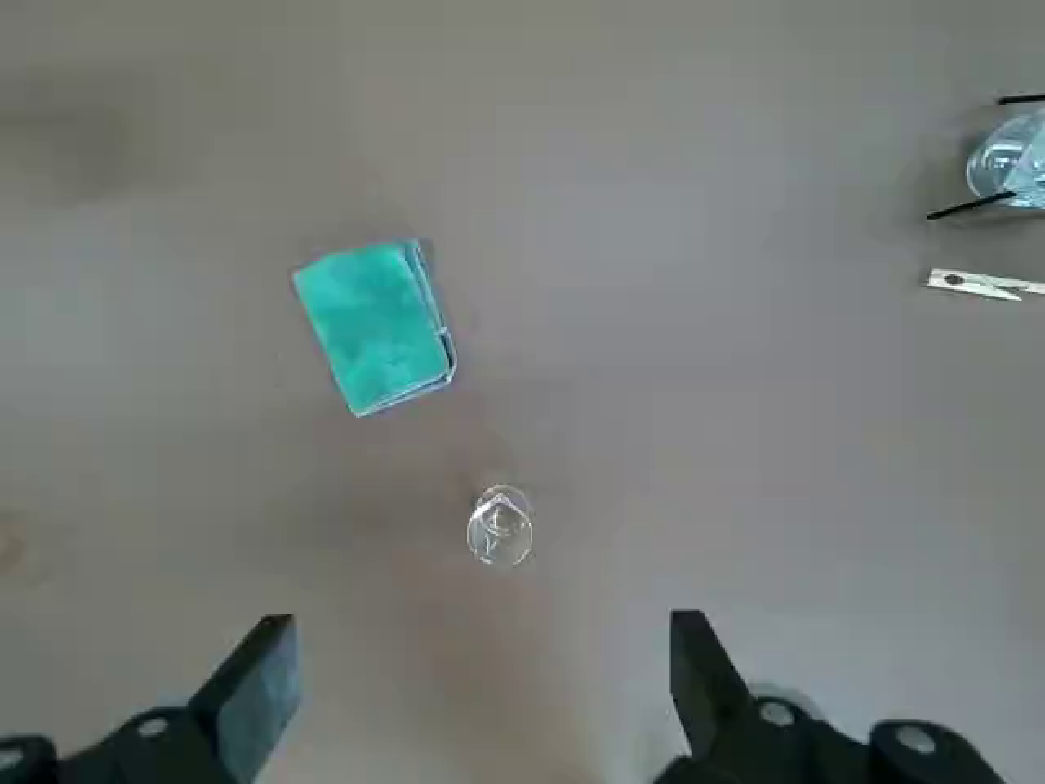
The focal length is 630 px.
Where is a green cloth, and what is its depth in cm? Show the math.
Position in the image: (368, 301)
Edge pixels: (351, 250), (405, 397)
Span in the image = √((405 − 351)² + (397 − 250)²) = 157 px
Real span ≈ 14.4 cm
Depth = focal length × real span ÷ span in the image = 630 × 14.4 ÷ 157 = 57.8 cm
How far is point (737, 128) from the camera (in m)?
0.576
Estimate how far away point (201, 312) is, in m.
0.606
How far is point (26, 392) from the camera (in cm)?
61.9
